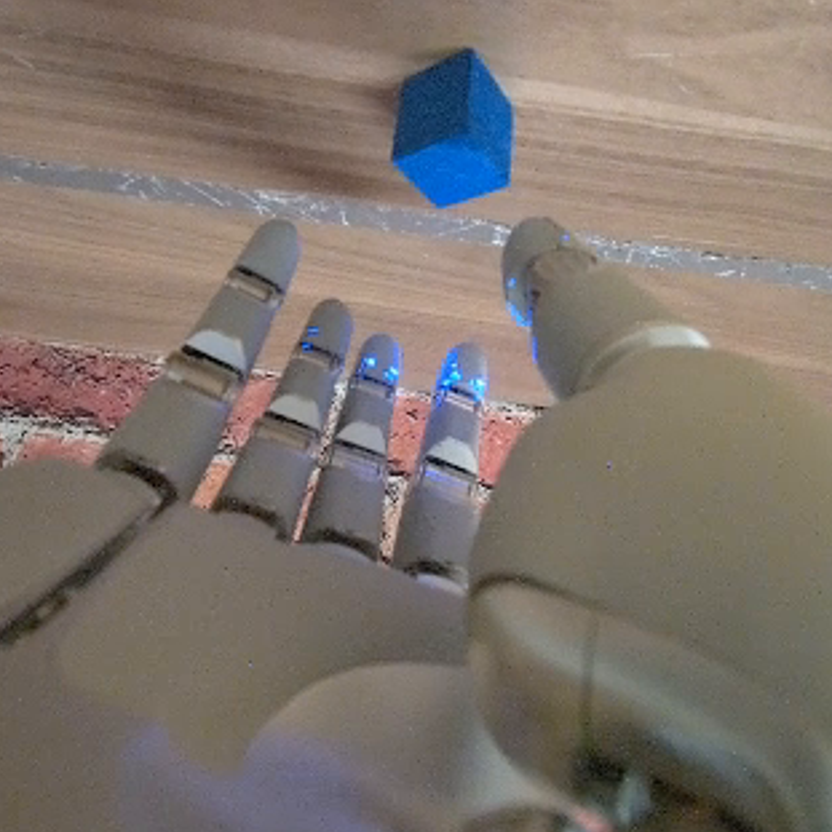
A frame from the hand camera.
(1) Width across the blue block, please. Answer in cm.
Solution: ~3.8 centimetres
